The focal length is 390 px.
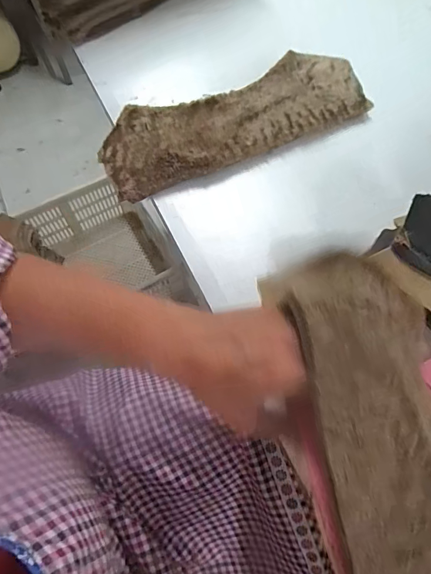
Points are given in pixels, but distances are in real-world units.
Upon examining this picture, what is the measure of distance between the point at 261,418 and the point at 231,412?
0.070 ft

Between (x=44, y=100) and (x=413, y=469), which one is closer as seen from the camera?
(x=413, y=469)

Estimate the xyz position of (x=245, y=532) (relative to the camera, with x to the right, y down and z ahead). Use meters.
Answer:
(0.033, 0.268, 0.425)

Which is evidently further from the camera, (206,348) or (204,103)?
(204,103)

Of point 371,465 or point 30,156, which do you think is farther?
point 30,156

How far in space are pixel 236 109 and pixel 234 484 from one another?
0.443 meters

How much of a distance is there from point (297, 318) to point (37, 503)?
7.83 inches

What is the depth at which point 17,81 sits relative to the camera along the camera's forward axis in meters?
1.691

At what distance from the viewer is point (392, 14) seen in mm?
625

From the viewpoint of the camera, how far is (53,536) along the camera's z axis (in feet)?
0.729

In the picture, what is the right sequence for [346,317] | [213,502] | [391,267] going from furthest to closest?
[213,502] → [391,267] → [346,317]

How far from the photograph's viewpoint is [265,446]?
388 mm

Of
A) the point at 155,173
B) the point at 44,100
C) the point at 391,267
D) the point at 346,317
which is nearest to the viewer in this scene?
the point at 346,317

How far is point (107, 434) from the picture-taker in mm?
404

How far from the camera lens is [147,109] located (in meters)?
0.497

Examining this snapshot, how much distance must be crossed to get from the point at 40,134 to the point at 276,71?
1.420 m

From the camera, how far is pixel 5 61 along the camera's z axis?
1680 millimetres

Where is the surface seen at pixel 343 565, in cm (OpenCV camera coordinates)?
(6.9, 15.0, 21.0)

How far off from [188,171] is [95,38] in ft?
1.121

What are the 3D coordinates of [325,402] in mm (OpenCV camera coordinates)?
(67, 70, 237)

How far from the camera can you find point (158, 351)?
0.933ft

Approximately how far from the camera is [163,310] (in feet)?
0.980

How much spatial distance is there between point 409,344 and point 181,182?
0.302 meters
